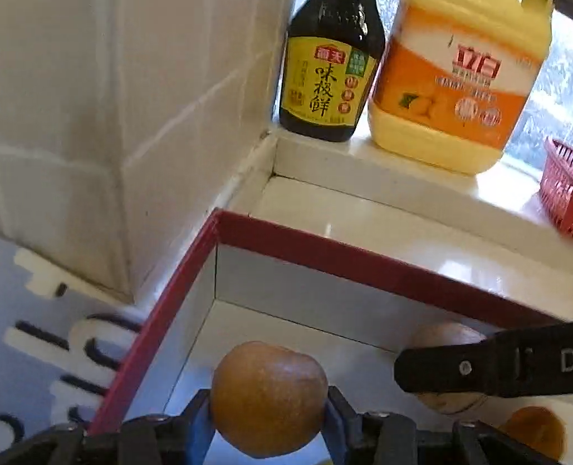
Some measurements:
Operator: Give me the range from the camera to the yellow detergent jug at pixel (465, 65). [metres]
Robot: Approx. 0.341 m
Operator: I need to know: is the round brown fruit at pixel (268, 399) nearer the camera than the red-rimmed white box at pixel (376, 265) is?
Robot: Yes
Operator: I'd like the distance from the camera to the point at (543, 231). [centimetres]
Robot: Approx. 38.3 cm
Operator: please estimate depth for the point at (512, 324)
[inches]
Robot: Approx. 8.3 in
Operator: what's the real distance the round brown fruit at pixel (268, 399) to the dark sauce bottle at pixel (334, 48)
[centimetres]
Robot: Approx. 31.7 cm
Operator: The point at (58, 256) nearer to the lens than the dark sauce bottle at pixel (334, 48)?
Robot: Yes
